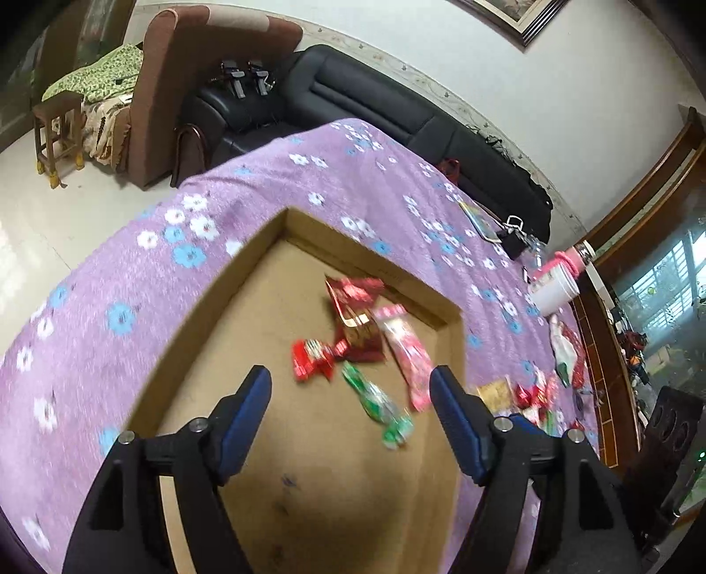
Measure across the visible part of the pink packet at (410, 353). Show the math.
True span: about 2.8 cm
Edge pixels: (396, 360), (425, 348)
Span in the image = sqrt((425 - 396)^2 + (360 - 348)^2) = 31 px
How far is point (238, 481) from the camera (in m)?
0.125
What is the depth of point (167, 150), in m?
0.951
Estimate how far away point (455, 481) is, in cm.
15.7
